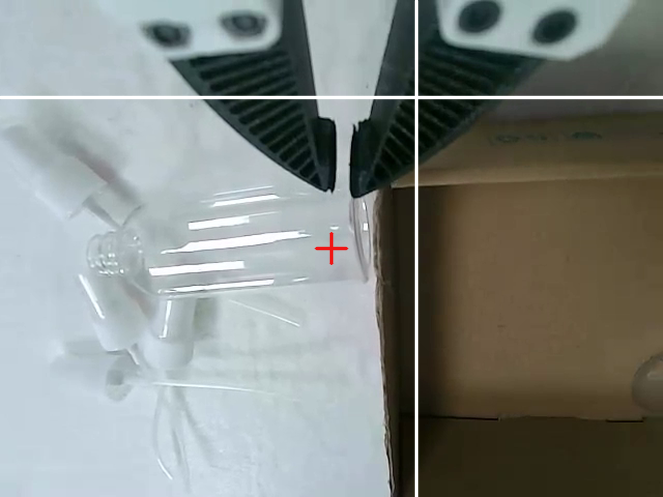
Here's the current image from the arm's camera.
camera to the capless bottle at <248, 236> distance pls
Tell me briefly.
Close to 20.8 cm.
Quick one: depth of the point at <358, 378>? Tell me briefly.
Estimated at 23.7 cm.
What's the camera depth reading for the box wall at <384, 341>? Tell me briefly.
Depth: 15.6 cm.
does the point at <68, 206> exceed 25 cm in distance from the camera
no
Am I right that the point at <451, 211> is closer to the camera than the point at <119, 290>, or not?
yes
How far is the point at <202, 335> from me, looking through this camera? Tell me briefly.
23.9 cm or so.
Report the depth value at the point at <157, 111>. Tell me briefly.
The camera is 18.8 cm from the point at <157, 111>.
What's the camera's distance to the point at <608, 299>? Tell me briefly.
Roughly 19.6 cm from the viewpoint.
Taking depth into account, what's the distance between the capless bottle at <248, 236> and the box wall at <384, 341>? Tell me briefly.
Estimated: 8.3 cm.
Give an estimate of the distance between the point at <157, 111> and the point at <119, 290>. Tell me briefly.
8.9 cm
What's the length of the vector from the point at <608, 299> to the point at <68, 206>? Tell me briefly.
My estimate is 22.5 cm.
